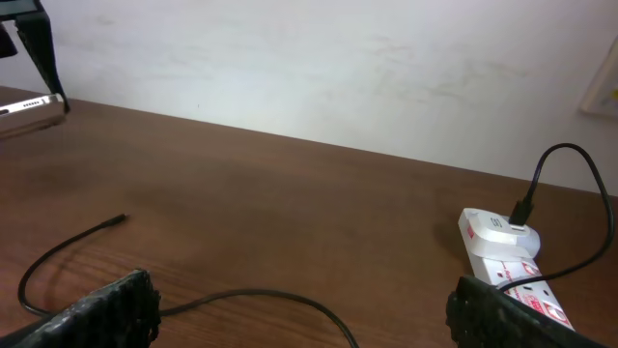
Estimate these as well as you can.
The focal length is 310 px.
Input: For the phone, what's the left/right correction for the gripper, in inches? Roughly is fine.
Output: left: 8
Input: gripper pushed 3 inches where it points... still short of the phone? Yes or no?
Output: yes
